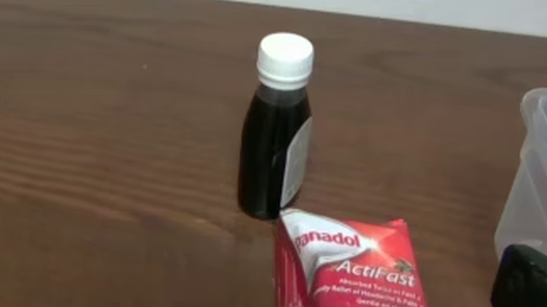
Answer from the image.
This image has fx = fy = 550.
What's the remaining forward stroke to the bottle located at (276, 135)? Approximately 0.196 m.
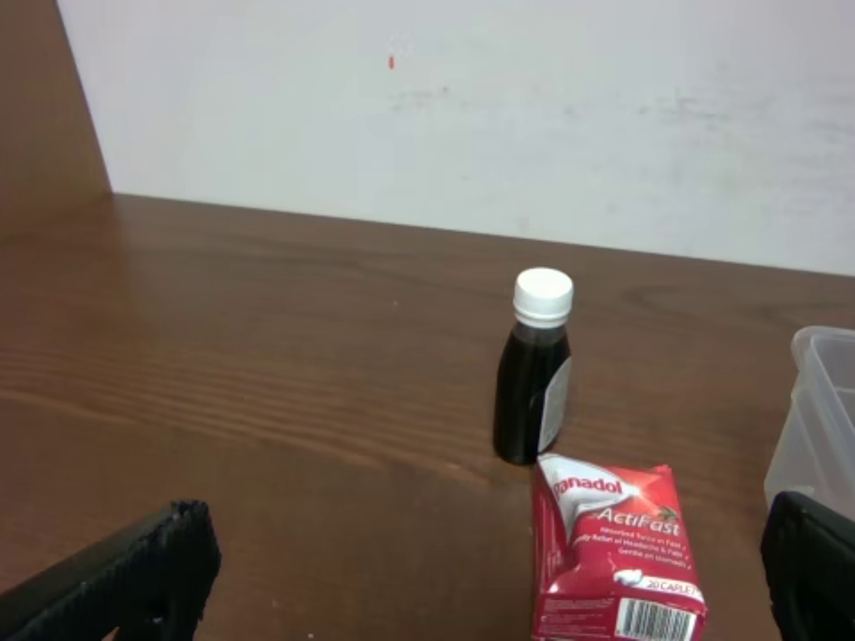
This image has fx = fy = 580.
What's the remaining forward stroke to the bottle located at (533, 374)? Approximately 0.196 m.
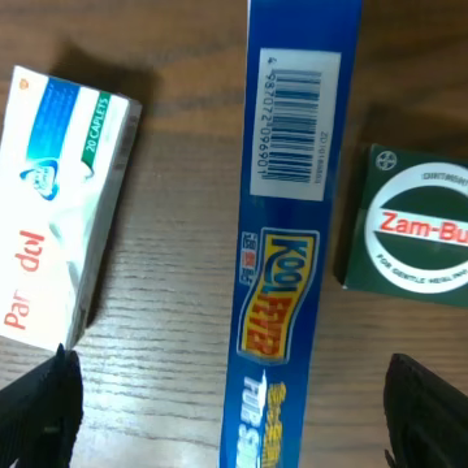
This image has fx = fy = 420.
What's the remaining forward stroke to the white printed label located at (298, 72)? Approximately 0.032 m.
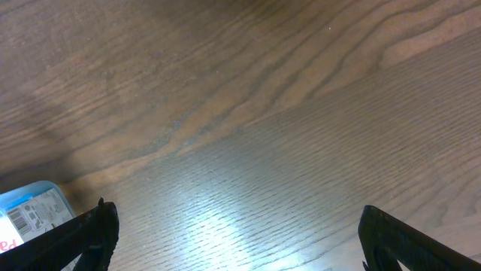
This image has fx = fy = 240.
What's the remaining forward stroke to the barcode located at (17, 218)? Approximately 0.084 m.
